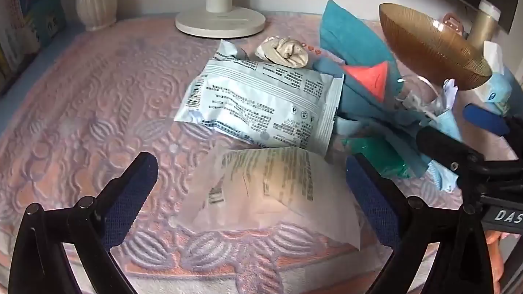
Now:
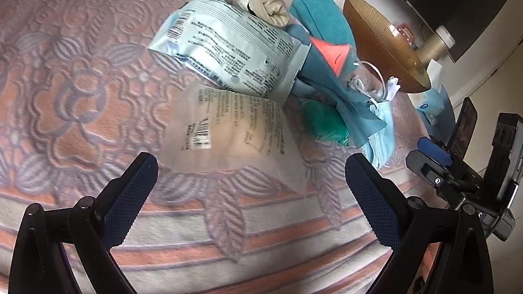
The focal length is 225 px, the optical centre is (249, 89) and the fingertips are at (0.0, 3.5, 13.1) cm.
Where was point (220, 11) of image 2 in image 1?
[232, 70]
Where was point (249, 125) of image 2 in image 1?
[263, 175]
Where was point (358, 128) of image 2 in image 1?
[415, 154]
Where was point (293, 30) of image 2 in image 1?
[320, 65]
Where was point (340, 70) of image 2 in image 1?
[383, 93]
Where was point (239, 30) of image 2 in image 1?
[255, 83]
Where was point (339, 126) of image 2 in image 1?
[392, 157]
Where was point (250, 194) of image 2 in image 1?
[289, 255]
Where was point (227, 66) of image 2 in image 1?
[253, 124]
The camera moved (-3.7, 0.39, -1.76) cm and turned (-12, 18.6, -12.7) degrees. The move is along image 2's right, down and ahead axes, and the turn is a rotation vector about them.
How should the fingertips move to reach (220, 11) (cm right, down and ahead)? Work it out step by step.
In image 1: (232, 70)
Lens distortion: small
Corrected for the turn = (232, 70) rotated by (12, -18.6, 12.7) degrees = (163, 5)
Disparity in x = 163 - 220 = -57 px
Pixels from centre = 163 - 249 = -86 px
Depth = (focal length * move right - pixels from centre * move ahead) / disparity = (225 * (-3.7) - (-86) * (-1.76)) / (-57) = (-832.5 - 151.36) / (-57) = -983.86 / (-57) = 17.3 cm
Right of the camera ≈ -2.3 cm
Down from the camera ≈ -6.3 cm
Offset = (right, down, depth) - fingertips = (-2.3, -6.3, 17.3) - (0.0, 3.5, 13.1) = (-2.3, -9.8, 4.2) cm
Between the fingers? no
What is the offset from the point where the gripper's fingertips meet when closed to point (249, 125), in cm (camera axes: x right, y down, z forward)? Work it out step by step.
In image 1: (263, 175)
Lens distortion: small
Corrected for the turn = (263, 175) rotated by (12, -18.6, 12.7) degrees = (176, 120)
Disparity in x = 176 - 249 = -73 px
Pixels from centre = 176 - 249 = -73 px
Depth = (focal length * move right - pixels from centre * move ahead) / disparity = (225 * (-3.7) - (-73) * (-1.76)) / (-73) = (-832.5 - 128.48) / (-73) = -960.98 / (-73) = 13.2 cm
Right of the camera = (x - centre x) * depth / focal length = (249 - 249) * 13.2 / 225 = 0.0 cm
Down from the camera = (y - centre y) * depth / focal length = (125 - 89) * 13.2 / 225 = 2.1 cm
Offset = (right, down, depth) - fingertips = (0.0, 2.1, 13.2) - (0.0, 3.5, 13.1) = (0.0, -1.4, 0.1) cm
Between the fingers? maybe
